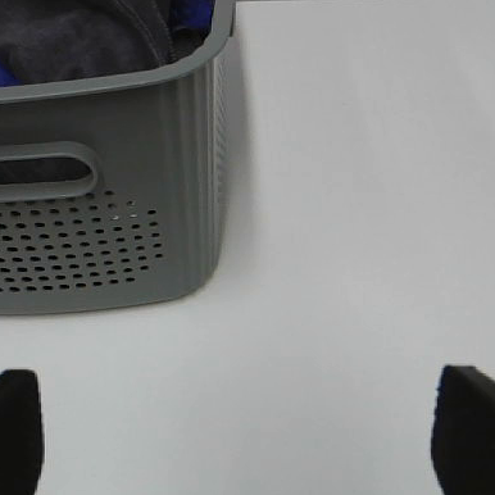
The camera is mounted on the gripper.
Operator: Once the photo is flipped top to bottom, which side of the frame holds the dark charcoal towel at column 67, row 25, right or left?
Robot: left
Operator: In a top-bottom mirrored copy of this photo, which side shows the grey perforated basket at column 48, row 223, right or left?
Robot: left
